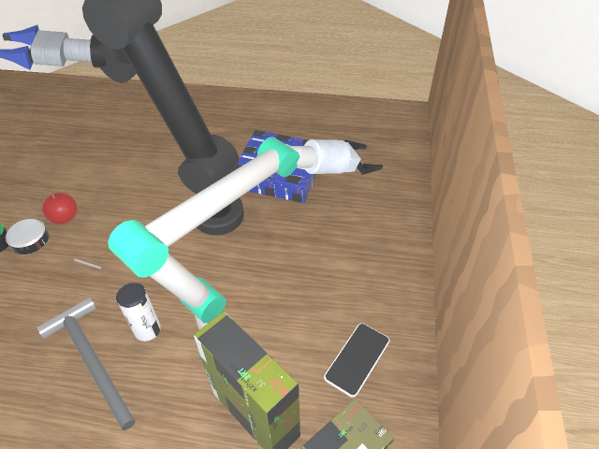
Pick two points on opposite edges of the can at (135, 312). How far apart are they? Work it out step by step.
Actual span ≈ 5.2 cm
Endpoints: (125, 318), (152, 305)
Span in the image = √((152 - 125)² + (318 - 305)²) = 30 px
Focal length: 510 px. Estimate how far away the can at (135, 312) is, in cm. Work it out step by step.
Distance from the camera = focal length · actual span / span in the image = 510 · 5.2 / 30 = 88.4 cm
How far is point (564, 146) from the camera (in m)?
2.592
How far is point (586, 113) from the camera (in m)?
2.765
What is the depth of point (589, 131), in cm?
266.7
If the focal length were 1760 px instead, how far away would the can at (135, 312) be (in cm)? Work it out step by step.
Distance from the camera = focal length · actual span / span in the image = 1760 · 5.2 / 30 = 305.1 cm
